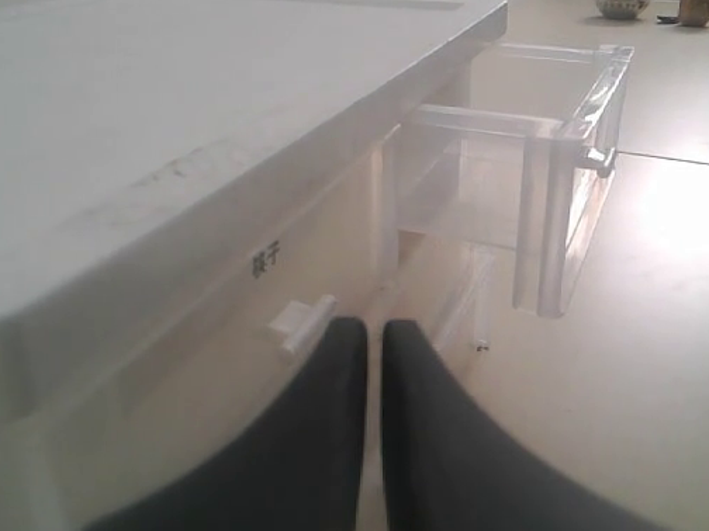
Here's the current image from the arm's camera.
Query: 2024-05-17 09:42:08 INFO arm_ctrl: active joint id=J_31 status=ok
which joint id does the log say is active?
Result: the active joint id is J_31.
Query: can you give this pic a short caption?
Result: a dark gripper reaches toward clear drawers beneath a white top.
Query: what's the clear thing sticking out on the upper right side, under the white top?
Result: it's a see-through drawer that's been pulled open.
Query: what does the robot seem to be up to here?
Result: probably opening or closing a drawer
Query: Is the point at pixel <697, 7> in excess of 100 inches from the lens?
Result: no
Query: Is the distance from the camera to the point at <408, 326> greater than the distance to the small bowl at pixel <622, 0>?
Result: no
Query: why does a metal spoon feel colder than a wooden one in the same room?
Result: metal conducts heat away from your hand faster than wood does.
